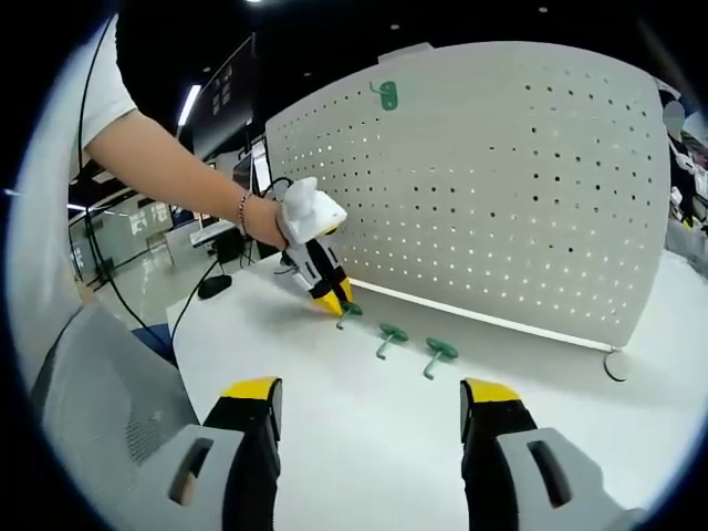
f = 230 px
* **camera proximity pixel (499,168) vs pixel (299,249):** Pixel (499,168)
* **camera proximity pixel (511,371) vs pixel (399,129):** Pixel (511,371)
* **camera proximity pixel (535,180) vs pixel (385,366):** Pixel (535,180)
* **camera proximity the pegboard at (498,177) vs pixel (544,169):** Pixel (544,169)
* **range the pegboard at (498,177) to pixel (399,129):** 14.2 cm
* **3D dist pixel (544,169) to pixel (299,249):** 32.4 cm
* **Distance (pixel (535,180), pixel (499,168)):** 4.5 cm
